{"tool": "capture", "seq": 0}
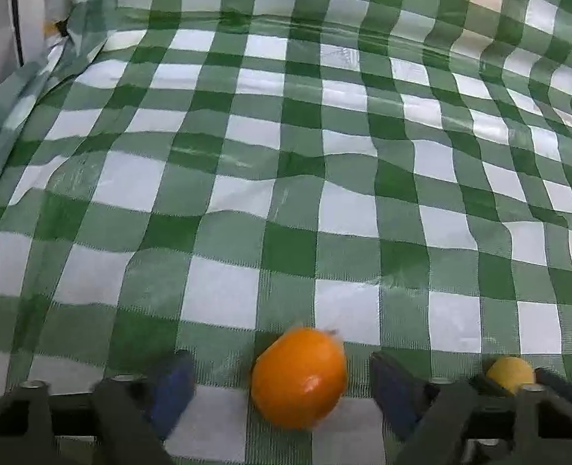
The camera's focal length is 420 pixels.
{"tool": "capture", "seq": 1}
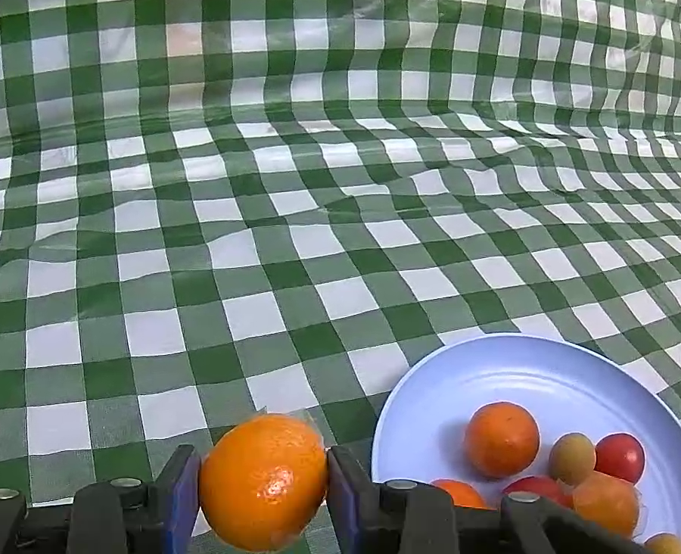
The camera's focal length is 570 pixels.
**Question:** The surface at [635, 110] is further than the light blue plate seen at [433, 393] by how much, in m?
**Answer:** 0.414 m

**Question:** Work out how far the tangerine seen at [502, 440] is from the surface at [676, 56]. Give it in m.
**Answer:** 0.752 m

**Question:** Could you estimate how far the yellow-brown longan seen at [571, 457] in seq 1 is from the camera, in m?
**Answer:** 0.266 m

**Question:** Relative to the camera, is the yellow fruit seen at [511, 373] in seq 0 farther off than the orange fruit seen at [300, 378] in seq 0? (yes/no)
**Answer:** yes

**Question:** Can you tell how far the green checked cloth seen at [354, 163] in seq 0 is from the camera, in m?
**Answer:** 0.258 m

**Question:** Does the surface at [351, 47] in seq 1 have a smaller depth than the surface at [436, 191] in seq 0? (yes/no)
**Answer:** no

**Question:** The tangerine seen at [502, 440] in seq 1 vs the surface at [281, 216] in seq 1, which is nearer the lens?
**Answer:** the tangerine seen at [502, 440] in seq 1

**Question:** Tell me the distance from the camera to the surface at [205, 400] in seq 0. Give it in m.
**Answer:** 0.163 m

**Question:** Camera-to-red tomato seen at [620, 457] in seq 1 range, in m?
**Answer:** 0.264 m

